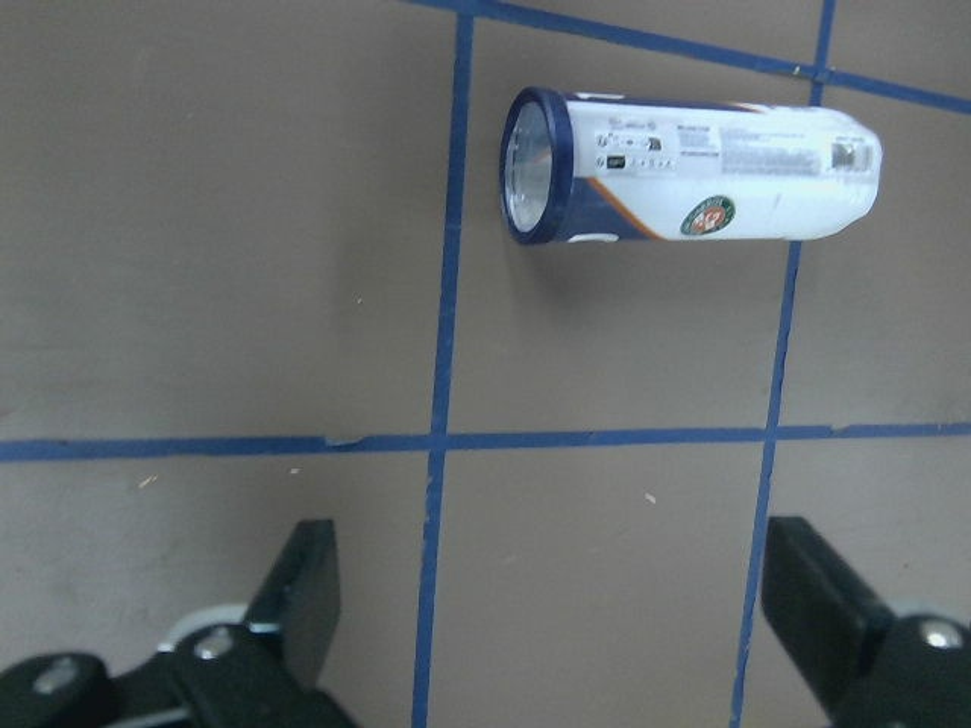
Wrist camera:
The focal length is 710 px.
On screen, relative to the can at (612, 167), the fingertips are lower.
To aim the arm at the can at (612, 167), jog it 4 centimetres to the right and 9 centimetres up.
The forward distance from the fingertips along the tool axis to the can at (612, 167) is 21 centimetres.
